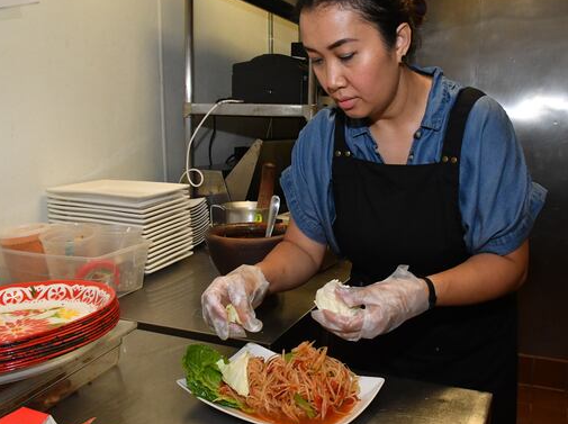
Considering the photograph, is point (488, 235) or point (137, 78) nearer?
point (488, 235)

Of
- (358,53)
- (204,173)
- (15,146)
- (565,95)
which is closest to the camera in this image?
(358,53)

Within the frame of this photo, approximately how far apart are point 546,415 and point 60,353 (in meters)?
2.84

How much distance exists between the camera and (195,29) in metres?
2.68

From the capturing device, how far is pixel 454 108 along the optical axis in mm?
1412

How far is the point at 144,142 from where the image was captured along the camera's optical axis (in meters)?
2.34

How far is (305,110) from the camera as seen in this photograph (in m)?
2.13

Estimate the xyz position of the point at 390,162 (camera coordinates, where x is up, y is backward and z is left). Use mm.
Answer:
(131, -1506, -282)

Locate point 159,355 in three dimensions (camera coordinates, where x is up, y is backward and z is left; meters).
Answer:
(-0.32, -1.30, 0.28)

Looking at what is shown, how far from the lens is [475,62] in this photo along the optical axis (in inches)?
127

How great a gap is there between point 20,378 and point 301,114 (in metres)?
1.40

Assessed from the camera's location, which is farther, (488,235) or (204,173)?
(204,173)

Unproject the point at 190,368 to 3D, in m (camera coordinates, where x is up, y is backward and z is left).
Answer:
(-0.30, -1.09, 0.18)

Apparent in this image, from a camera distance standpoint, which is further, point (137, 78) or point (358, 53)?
point (137, 78)

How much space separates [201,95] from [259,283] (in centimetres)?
158

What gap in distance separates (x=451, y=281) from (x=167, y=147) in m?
1.56

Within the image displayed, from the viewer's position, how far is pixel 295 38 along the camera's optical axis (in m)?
3.84

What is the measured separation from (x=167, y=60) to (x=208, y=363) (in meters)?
1.68

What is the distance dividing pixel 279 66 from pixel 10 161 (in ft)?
3.53

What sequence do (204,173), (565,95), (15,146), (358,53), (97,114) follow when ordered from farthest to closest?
(565,95) > (204,173) > (97,114) > (15,146) > (358,53)

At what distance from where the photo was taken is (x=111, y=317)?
1.14m

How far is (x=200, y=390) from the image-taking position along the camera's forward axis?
1.06 m

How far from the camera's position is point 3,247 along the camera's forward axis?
157 cm
